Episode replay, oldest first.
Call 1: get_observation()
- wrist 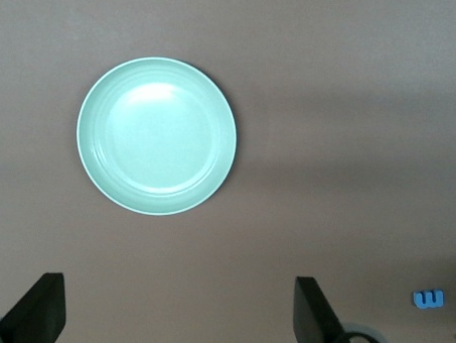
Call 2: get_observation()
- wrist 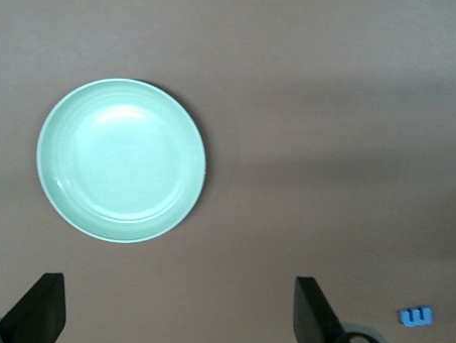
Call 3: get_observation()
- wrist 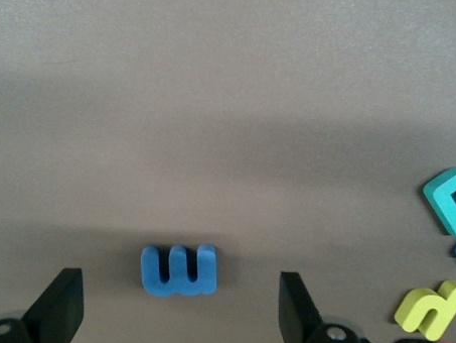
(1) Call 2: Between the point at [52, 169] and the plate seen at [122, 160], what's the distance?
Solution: 0.085 meters
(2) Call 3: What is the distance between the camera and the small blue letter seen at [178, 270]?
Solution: 0.193 meters
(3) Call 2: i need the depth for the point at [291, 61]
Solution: 0.459 meters
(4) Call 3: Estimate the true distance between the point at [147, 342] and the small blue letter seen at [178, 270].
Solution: 0.050 meters
